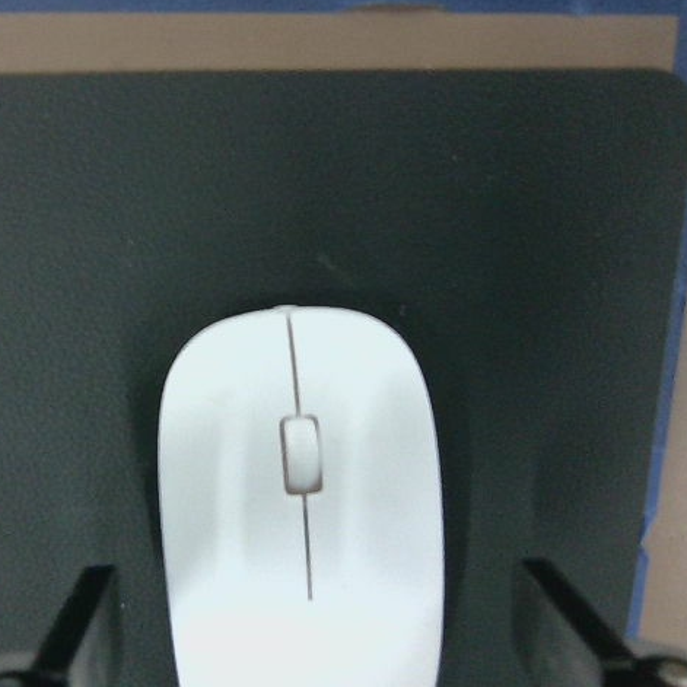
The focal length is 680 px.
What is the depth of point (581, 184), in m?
0.147
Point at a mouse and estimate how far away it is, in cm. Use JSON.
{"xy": [299, 476], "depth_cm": 13.5}
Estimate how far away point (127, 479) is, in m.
0.156
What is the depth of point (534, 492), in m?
0.164
